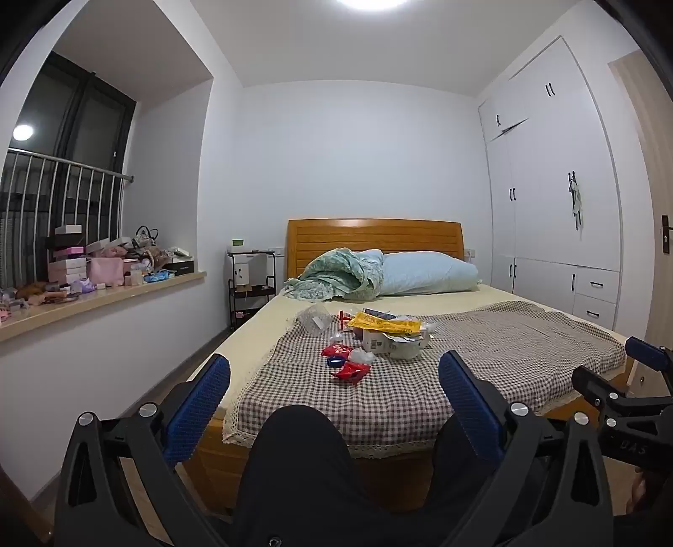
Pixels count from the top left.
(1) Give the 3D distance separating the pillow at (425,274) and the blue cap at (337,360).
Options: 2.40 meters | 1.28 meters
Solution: 1.28 meters
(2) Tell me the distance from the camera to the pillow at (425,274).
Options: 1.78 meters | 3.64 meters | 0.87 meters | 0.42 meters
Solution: 1.78 meters
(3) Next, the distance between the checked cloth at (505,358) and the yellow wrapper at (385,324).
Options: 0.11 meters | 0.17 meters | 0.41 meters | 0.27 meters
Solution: 0.41 meters
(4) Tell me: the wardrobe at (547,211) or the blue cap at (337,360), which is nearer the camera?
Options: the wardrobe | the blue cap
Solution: the blue cap
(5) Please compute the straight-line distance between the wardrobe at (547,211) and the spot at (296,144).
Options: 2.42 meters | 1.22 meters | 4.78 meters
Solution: 2.42 meters
